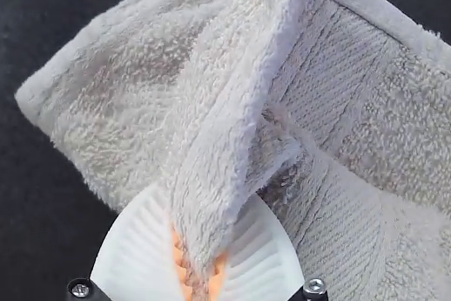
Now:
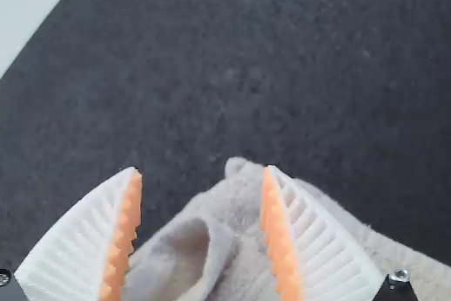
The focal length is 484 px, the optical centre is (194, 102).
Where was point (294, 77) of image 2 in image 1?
out of view
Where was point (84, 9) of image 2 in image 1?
out of view
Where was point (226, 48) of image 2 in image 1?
out of view
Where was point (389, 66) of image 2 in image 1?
out of view
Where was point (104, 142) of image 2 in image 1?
out of view
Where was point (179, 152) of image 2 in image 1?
out of view
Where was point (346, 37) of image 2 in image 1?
out of view
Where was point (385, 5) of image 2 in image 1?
out of view
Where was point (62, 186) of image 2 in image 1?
out of view
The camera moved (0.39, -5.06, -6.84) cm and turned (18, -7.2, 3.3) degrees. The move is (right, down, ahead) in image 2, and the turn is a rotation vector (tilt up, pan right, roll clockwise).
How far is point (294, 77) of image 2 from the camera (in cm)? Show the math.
Match in image 1: out of view, so can't triangulate
Estimated depth: about 31.1 cm
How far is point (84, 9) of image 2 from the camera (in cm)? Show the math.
Match in image 1: out of view, so can't triangulate
Estimated depth: about 48.2 cm
